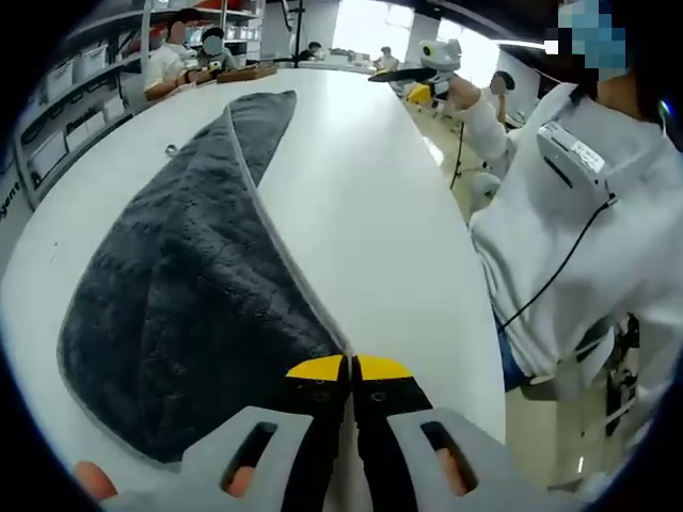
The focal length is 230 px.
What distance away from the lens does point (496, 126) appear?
0.358 metres

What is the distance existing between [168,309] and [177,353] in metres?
0.033

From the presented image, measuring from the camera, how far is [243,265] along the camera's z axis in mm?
154

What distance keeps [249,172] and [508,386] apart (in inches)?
21.73

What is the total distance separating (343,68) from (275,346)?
3488 mm

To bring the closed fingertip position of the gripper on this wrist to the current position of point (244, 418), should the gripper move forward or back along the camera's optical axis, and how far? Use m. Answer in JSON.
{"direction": "back", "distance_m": 0.067}

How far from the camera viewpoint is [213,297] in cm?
13.5

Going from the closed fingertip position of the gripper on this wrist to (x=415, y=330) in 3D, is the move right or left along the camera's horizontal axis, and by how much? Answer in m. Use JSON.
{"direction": "right", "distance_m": 0.052}

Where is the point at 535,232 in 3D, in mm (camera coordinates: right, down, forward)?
(294, -36, 257)

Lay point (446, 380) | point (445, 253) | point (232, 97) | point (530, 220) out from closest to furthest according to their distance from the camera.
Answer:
point (446, 380)
point (445, 253)
point (530, 220)
point (232, 97)

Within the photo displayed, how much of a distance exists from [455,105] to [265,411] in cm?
54.9

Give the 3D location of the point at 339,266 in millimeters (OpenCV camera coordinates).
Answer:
(-4, 9, 175)

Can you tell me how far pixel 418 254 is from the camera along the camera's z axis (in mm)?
194

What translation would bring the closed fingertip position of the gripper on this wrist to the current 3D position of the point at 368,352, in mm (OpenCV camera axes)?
(17, 12, 10)

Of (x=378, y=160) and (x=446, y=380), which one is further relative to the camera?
(x=378, y=160)

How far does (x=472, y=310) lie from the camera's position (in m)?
0.163

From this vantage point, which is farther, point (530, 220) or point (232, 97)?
point (232, 97)

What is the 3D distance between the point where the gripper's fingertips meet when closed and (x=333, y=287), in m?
0.047

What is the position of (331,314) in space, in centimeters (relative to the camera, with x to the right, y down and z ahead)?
(-1.0, 4.0, 14.9)

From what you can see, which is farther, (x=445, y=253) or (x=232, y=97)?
(x=232, y=97)

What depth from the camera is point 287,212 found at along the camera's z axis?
0.672 feet

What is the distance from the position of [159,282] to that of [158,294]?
0.012m

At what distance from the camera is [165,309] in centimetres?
11.9

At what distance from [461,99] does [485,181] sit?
0.816 feet

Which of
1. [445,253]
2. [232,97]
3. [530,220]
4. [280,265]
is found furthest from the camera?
[232,97]

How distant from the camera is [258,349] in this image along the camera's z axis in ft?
0.396

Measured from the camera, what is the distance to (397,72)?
35.8cm
